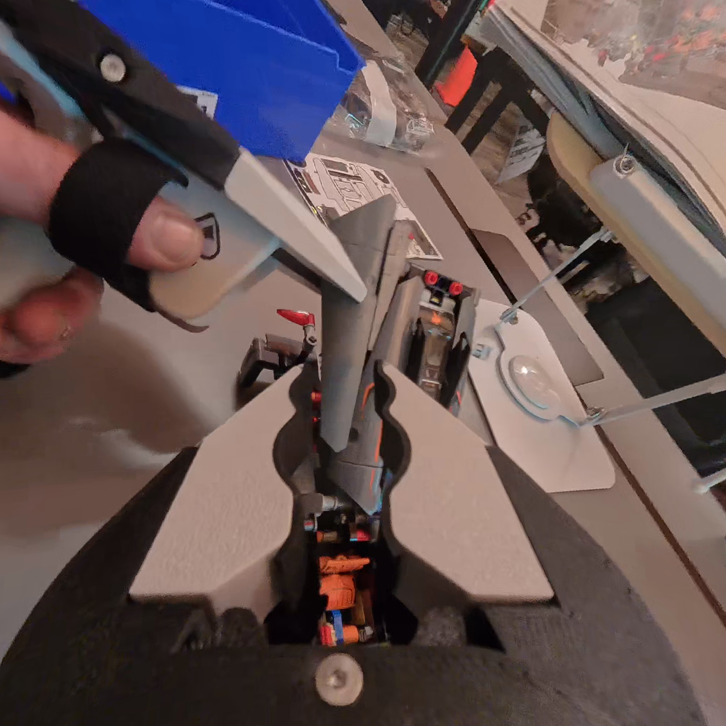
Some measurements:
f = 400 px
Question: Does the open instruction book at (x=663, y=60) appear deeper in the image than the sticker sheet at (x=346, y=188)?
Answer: no

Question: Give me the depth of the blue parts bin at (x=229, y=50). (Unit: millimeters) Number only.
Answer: 304

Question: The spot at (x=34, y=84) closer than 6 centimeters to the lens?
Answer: no

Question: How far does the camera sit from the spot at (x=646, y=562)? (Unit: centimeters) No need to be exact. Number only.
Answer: 36

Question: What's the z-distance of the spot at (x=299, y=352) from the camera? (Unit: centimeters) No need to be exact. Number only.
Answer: 23

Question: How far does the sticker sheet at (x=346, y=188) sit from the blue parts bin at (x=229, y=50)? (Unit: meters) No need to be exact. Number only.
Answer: 0.18

